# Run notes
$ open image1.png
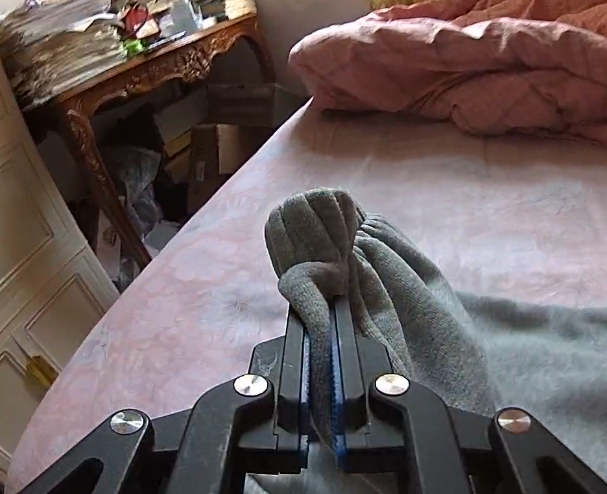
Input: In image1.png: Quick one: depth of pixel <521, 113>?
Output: ~45.6 cm
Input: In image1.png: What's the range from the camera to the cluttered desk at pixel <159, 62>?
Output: ~90.1 cm
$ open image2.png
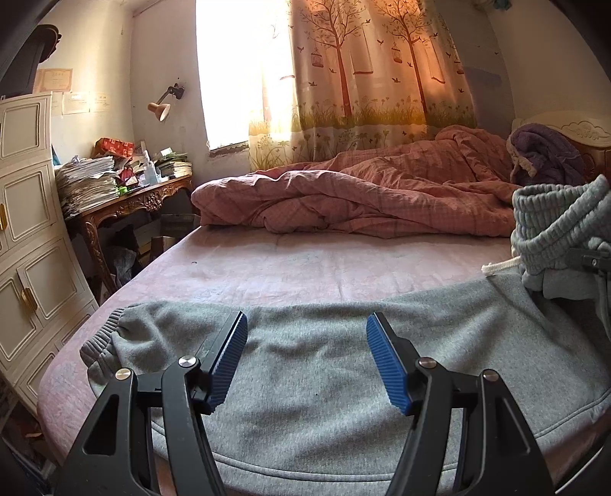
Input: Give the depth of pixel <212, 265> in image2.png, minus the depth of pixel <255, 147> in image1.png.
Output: -63.6 cm
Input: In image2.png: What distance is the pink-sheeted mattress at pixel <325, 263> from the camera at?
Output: ~45.5 cm
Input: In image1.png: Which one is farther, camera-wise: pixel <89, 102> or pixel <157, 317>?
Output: Pixel <89, 102>
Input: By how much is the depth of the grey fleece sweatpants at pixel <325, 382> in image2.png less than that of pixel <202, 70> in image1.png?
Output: 83.6 cm
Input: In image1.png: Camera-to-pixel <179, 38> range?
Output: ~94.7 cm
